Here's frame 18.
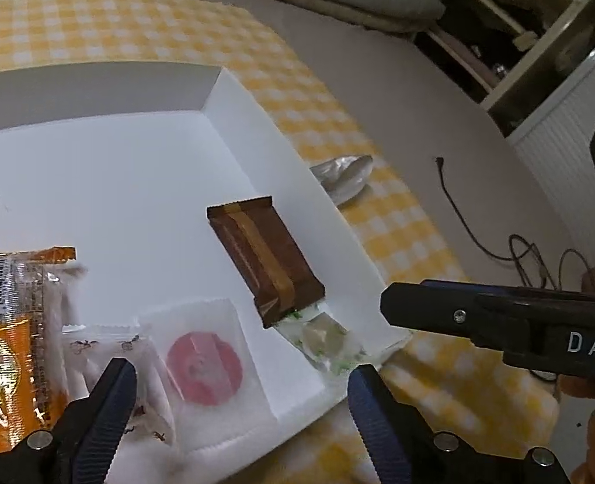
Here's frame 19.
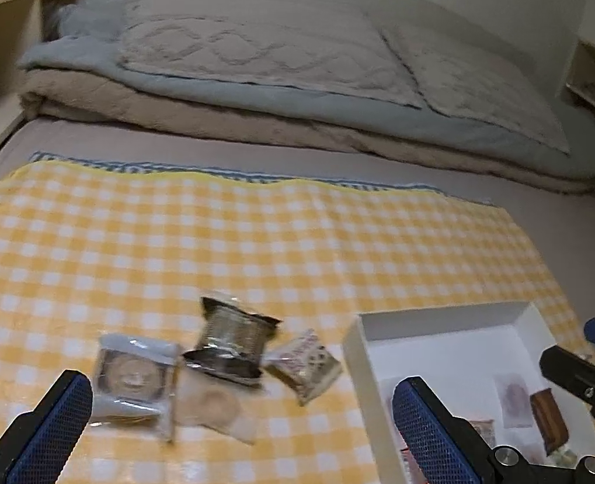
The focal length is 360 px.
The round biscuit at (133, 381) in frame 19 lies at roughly 277 millimeters from the camera.
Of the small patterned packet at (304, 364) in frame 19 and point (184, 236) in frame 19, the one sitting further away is point (184, 236) in frame 19.
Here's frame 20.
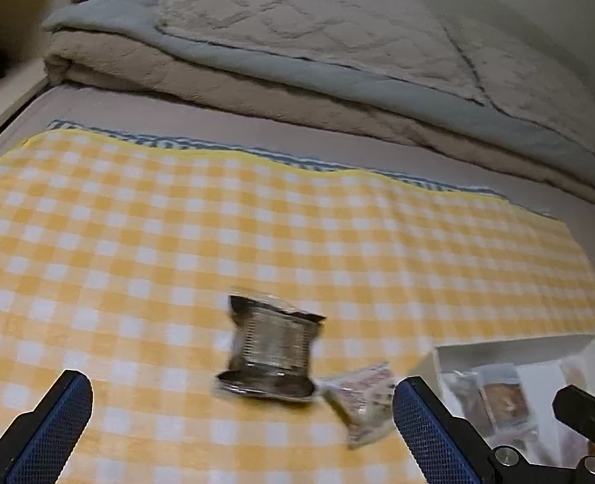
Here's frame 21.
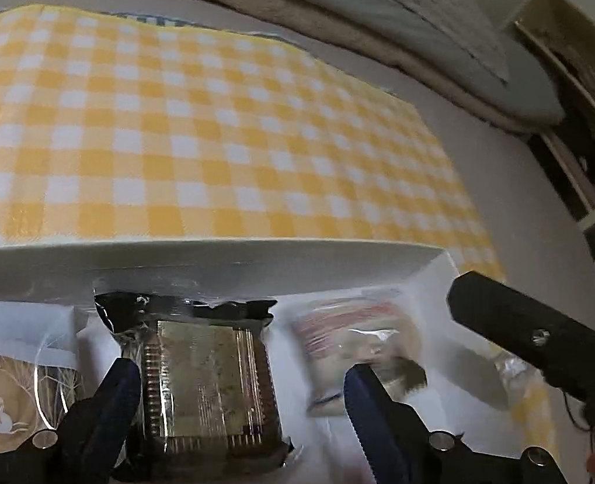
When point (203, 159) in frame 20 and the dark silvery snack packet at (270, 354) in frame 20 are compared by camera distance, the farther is point (203, 159) in frame 20.
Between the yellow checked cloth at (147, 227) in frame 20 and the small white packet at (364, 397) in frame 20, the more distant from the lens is the yellow checked cloth.
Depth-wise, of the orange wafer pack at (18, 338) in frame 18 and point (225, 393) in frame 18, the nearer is the orange wafer pack at (18, 338) in frame 18.
